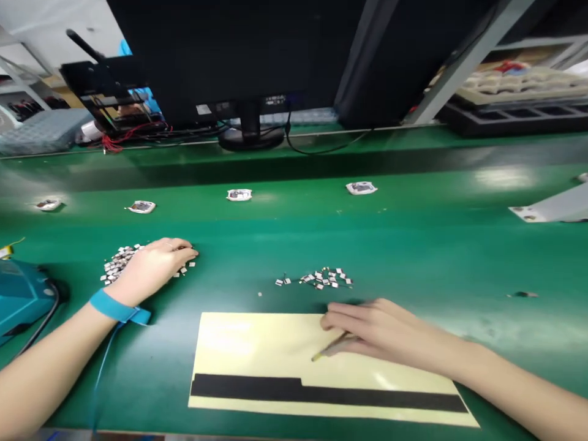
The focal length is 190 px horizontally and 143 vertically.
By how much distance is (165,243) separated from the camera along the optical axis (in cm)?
23.0

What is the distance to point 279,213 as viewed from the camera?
1.226 ft

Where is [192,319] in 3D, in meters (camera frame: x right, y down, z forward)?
(-0.132, 0.175, 0.220)

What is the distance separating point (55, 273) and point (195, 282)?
0.781 feet

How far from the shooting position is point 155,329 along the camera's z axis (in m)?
0.20

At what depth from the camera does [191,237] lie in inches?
12.01

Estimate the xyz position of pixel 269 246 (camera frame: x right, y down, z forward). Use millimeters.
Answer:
(-41, 56, 308)

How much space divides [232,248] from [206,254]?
0.144 feet

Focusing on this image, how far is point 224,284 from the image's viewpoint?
26.0 cm

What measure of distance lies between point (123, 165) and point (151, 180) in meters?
0.12

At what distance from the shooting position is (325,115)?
0.65 meters

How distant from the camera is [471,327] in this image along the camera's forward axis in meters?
0.28

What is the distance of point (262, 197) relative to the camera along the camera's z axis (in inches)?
16.15

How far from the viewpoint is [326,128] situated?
2.088 feet

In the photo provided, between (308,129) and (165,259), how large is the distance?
63.3cm

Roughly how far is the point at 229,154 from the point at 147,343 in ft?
2.22

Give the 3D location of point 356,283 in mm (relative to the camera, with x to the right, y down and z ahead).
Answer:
(81, 117, 296)
